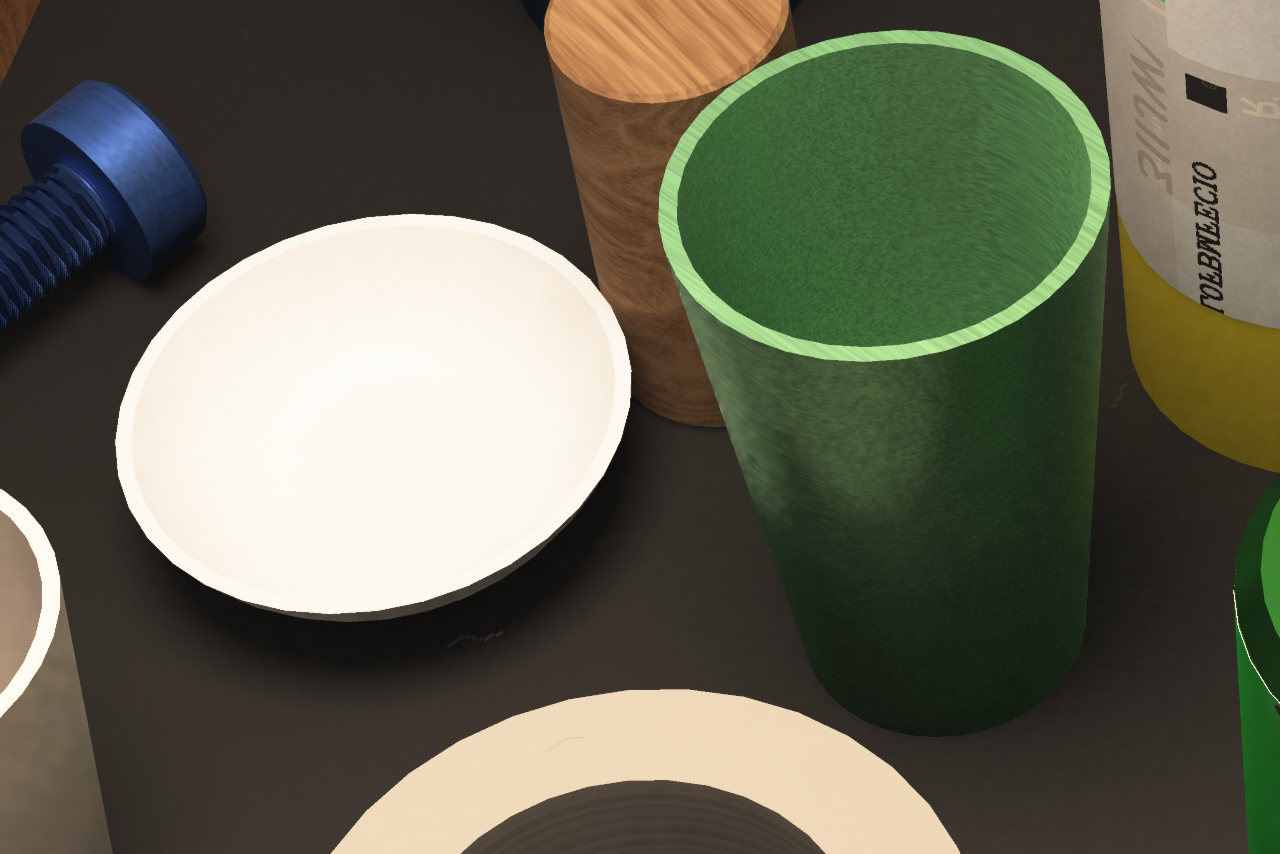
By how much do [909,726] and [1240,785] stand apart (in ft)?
0.192

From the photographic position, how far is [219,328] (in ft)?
2.659

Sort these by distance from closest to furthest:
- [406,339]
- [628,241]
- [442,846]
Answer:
1. [442,846]
2. [628,241]
3. [406,339]

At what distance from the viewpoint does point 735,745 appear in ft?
2.279

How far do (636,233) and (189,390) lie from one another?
0.098 metres

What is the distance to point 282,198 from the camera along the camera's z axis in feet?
2.818

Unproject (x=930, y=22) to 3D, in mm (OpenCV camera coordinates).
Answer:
(59, -82, 865)

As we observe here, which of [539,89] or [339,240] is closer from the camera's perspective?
[339,240]

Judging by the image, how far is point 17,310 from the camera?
2.708 feet

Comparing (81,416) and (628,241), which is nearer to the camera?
(628,241)

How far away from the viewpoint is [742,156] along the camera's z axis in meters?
0.706

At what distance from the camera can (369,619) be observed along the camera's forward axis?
30.02 inches

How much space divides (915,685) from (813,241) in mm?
79

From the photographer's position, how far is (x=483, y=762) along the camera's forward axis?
2.296 feet

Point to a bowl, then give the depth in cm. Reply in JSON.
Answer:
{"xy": [374, 417], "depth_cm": 81.2}

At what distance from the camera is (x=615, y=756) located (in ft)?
2.286

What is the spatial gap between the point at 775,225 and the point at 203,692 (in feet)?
0.475

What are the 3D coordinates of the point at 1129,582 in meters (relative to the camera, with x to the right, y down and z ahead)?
(0.088, 0.028, 0.766)
